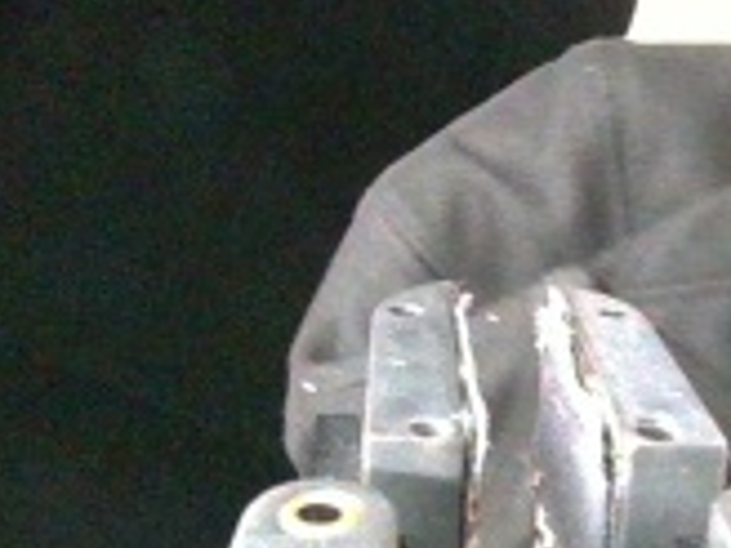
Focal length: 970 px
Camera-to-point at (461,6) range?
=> 1.37 m
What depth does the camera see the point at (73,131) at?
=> 1.19 m
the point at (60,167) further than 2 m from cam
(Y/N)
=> N
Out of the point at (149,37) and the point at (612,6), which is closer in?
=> The point at (149,37)
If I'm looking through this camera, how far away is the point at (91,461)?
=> 1.26 m
